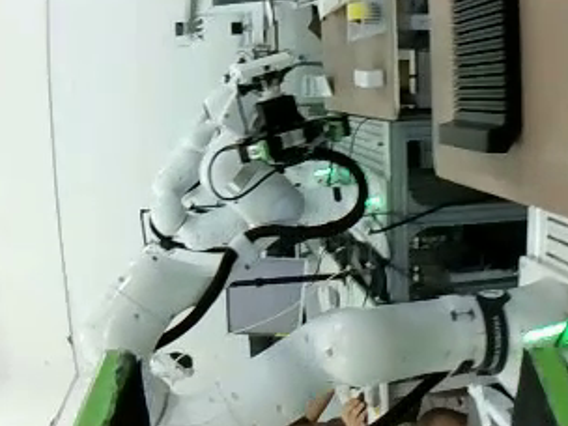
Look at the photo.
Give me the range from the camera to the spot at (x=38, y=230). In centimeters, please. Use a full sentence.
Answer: The z-distance from the camera to the spot at (x=38, y=230) is 541.1 centimeters.
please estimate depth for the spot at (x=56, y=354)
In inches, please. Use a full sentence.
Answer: Along the camera's viewing axis, the spot at (x=56, y=354) is 221.7 inches out.
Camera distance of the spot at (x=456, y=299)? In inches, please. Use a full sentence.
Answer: In camera coordinates, the spot at (x=456, y=299) has a depth of 38.4 inches.
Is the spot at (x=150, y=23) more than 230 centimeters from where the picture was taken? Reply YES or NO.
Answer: YES
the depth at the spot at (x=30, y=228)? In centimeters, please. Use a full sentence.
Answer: The spot at (x=30, y=228) sits 539.3 centimeters from the camera.
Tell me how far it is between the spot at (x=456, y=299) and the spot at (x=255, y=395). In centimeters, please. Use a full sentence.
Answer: The distance from the spot at (x=456, y=299) to the spot at (x=255, y=395) is 32.8 centimeters.
